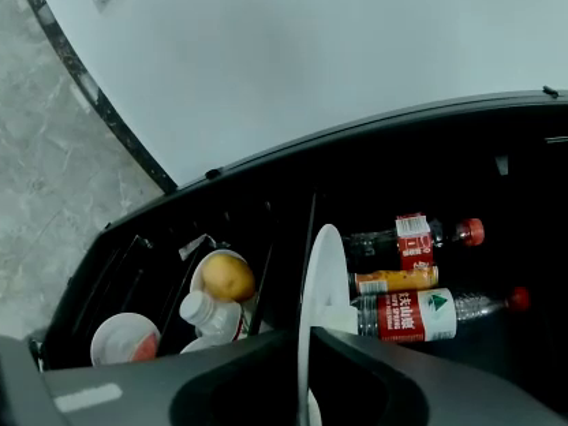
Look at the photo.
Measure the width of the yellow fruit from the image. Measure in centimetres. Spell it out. Seven centimetres
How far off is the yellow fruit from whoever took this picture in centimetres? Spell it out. Twenty-seven centimetres
